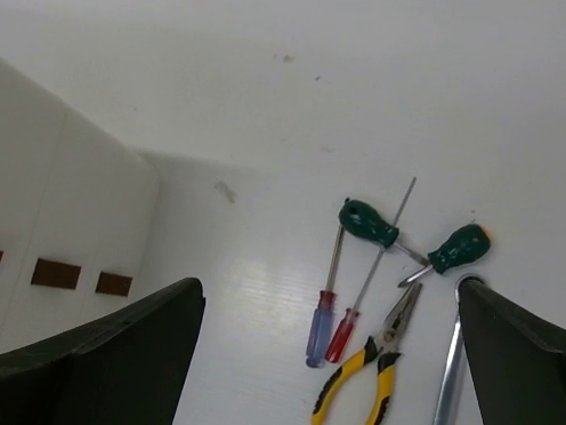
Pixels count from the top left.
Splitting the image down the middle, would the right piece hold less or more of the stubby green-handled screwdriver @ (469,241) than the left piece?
more
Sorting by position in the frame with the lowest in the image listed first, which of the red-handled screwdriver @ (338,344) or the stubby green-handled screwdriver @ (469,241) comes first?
the red-handled screwdriver
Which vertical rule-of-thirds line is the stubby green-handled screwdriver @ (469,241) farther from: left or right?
left
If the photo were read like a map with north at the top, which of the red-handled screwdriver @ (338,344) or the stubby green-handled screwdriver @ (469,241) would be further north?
the stubby green-handled screwdriver
